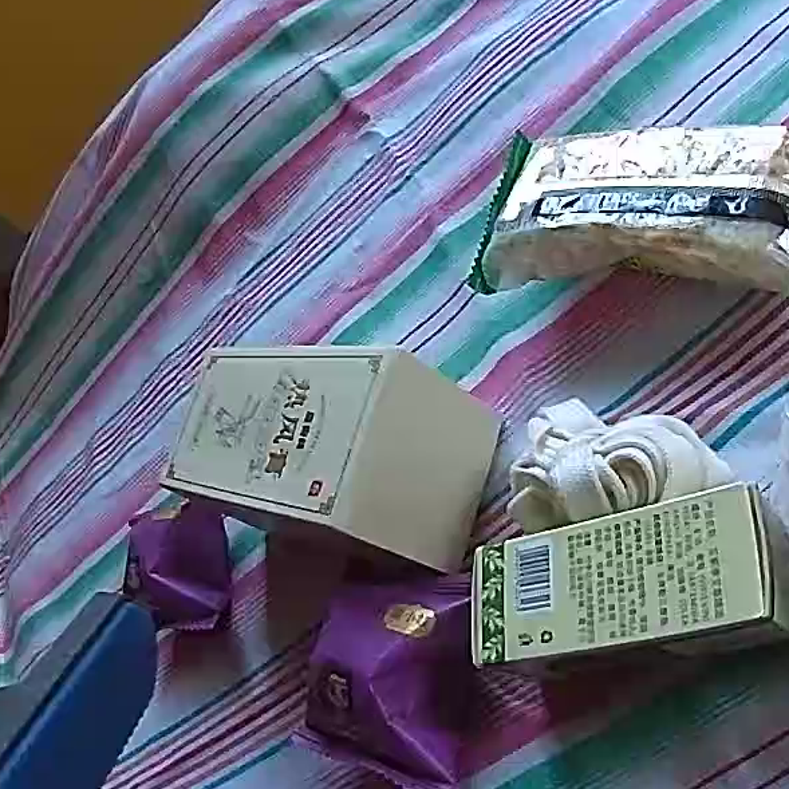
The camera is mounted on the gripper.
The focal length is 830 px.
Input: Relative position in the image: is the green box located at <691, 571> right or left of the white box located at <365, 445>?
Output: right
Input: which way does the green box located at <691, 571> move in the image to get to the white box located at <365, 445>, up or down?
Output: up
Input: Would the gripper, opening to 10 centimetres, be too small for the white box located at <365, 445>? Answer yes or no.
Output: No.
